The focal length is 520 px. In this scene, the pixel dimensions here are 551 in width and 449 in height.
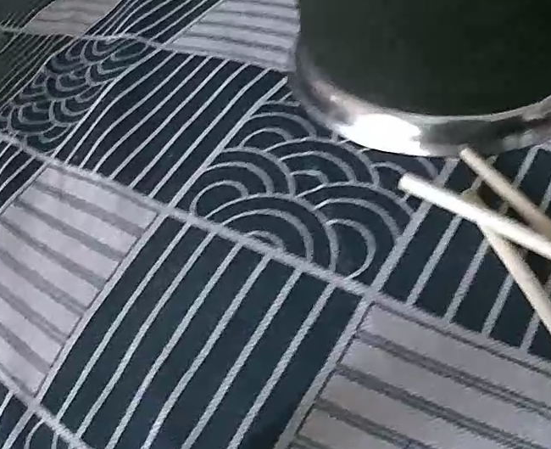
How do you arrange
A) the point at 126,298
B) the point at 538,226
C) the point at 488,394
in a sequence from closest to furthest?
the point at 488,394, the point at 538,226, the point at 126,298

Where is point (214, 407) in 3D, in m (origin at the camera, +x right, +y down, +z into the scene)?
(-0.017, 0.045, 0.128)

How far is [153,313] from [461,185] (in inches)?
3.92

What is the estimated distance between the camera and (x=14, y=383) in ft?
0.487

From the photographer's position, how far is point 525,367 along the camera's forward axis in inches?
4.49

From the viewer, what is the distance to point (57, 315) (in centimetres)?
15.9

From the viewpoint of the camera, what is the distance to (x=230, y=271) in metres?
0.151

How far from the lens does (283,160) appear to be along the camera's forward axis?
6.82 inches

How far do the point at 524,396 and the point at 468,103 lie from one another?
9.0 centimetres

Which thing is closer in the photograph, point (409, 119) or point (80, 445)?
point (80, 445)

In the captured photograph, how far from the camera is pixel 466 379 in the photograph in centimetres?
11.6

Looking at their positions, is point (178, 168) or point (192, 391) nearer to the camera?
point (192, 391)

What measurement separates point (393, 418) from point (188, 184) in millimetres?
103

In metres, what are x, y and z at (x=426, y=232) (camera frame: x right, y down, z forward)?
(0.043, 0.002, 0.144)

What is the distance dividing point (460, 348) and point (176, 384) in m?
0.076

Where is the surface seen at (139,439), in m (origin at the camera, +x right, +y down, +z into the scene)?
(-0.039, 0.054, 0.128)

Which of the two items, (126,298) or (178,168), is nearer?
(126,298)

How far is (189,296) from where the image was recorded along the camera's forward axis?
5.90 inches

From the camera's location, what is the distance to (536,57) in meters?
0.139

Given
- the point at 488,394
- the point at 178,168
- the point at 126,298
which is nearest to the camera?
the point at 488,394

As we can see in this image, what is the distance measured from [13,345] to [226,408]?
8.3 cm

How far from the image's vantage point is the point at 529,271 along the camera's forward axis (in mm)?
127

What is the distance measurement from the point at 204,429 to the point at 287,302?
0.133 ft
